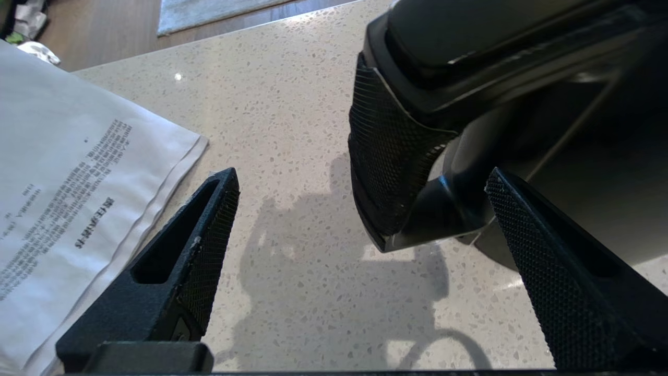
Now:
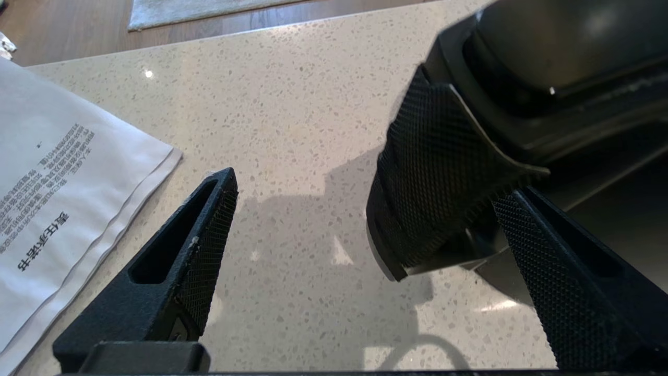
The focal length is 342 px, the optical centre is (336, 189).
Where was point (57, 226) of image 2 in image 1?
[105, 210]
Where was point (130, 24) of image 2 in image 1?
[159, 29]
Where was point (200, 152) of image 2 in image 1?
[224, 138]
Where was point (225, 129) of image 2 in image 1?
[245, 116]
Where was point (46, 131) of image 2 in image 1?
[91, 128]
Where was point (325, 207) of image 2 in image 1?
[339, 182]
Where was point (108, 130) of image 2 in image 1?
[143, 123]
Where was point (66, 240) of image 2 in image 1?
[113, 221]
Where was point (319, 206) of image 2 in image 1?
[333, 182]
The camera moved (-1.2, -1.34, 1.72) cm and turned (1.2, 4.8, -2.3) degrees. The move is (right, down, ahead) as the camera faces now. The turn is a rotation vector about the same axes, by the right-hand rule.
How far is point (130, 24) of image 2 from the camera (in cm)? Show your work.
In image 1: (159, 29)
Lens distortion: small
Corrected for the turn = (159, 29) rotated by (-1.2, -4.8, 2.3) degrees = (130, 22)
Shift in y = 22 − 24 = -2 px, too small to triangulate
Depth ≈ 156.1 cm
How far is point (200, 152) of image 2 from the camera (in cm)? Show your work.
In image 1: (224, 138)
Lens distortion: small
Corrected for the turn = (224, 138) rotated by (-1.2, -4.8, 2.3) degrees = (194, 139)
Shift in y = 139 − 152 = -13 px
Pixels from centre = 139 − 189 = -50 px
Depth = (focal length × move down − pixels from centre × move ahead) ÷ shift = (342 × (-1.34) − (-50) × 1.72) ÷ (-13) = (-458.28 − (-86)) ÷ (-13) = -372.28 ÷ (-13) = 28.6 cm
